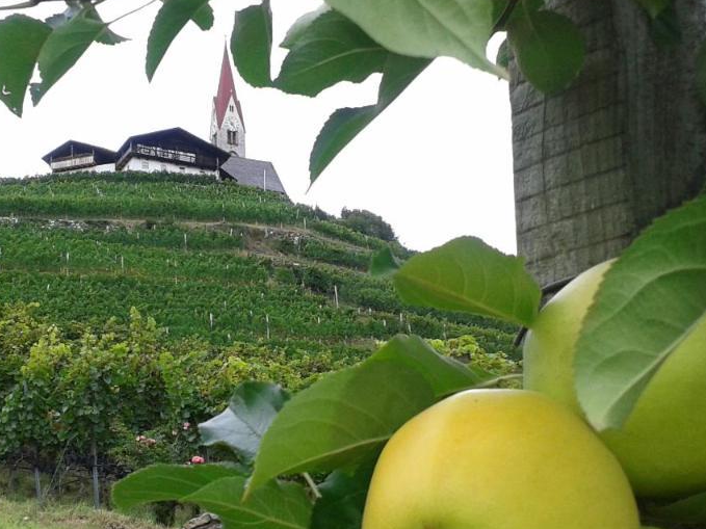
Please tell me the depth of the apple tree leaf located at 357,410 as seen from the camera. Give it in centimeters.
39.3 cm
